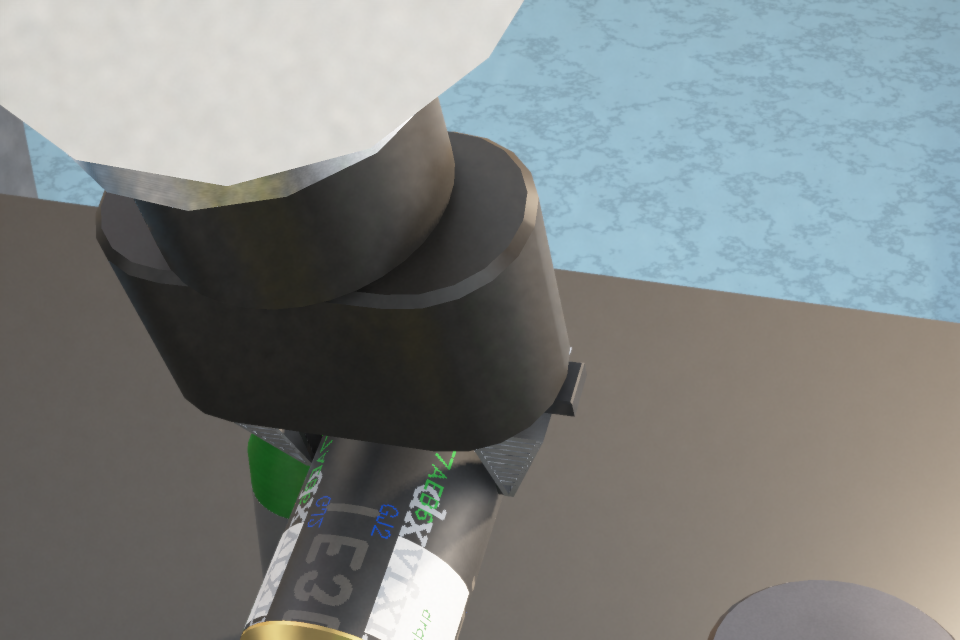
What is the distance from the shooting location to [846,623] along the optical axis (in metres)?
0.44

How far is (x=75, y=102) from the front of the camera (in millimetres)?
211

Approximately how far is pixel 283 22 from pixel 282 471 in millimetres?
310

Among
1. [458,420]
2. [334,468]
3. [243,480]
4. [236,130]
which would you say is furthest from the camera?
[243,480]

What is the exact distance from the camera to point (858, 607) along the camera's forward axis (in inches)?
17.39

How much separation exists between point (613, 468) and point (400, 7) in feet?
1.57

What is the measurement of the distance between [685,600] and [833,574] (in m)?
0.07

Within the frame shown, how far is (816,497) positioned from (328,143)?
0.48 metres

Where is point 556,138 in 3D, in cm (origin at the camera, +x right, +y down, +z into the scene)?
(13.9, -32.9, 271.0)

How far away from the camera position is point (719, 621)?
43.9 cm

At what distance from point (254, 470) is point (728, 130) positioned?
2305mm

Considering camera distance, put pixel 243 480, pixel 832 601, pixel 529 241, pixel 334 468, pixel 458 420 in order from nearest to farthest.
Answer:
pixel 529 241 → pixel 458 420 → pixel 334 468 → pixel 832 601 → pixel 243 480

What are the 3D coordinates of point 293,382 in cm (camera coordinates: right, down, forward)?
(-4.3, 1.4, 34.5)

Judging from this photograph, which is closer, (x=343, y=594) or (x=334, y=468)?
(x=343, y=594)

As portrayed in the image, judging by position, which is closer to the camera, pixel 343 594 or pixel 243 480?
pixel 343 594

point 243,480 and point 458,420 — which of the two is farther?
point 243,480

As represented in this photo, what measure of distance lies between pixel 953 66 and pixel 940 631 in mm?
2710

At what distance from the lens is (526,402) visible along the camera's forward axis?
0.34 meters

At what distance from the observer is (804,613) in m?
0.44

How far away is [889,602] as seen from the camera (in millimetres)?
443

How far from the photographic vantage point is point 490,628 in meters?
0.60

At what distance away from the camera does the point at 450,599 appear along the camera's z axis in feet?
1.25

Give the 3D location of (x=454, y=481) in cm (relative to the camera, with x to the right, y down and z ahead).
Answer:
(-0.7, 4.2, 39.2)
